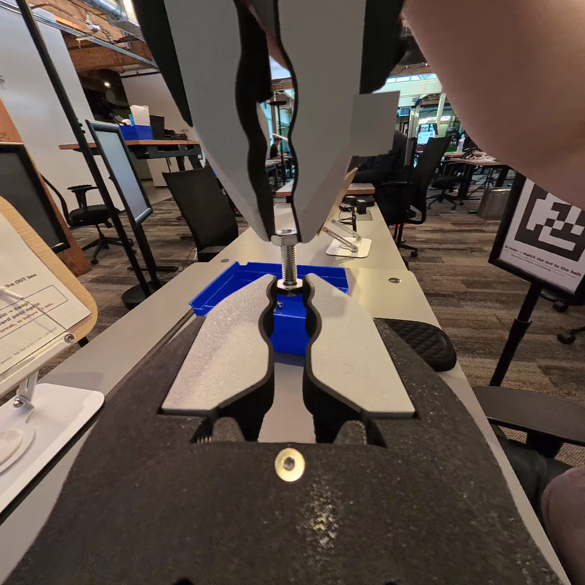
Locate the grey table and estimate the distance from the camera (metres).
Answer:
[389,303], 0.623 metres

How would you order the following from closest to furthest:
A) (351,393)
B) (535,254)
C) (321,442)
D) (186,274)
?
(351,393) < (321,442) < (535,254) < (186,274)

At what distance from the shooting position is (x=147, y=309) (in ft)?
2.119

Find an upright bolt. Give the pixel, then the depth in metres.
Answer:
(288, 264), 0.124 metres

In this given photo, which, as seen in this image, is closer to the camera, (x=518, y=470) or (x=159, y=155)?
(x=518, y=470)

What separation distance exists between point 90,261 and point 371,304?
3450 mm

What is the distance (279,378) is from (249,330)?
0.371 m

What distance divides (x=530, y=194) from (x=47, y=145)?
575.4cm

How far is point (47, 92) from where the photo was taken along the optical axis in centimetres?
378.3

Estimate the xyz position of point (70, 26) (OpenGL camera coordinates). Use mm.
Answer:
(-3451, 4138, -3816)

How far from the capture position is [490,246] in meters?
2.701

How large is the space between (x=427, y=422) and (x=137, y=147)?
8.771ft

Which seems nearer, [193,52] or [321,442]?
[193,52]

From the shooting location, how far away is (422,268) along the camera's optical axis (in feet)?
7.781

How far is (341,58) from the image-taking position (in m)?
0.077

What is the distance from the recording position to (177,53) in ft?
0.286

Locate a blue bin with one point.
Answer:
[232,285]

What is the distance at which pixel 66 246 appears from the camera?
0.838 meters

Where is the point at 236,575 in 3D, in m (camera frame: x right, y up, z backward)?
(-0.008, -0.042, -0.037)

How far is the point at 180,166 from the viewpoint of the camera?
2.980 meters
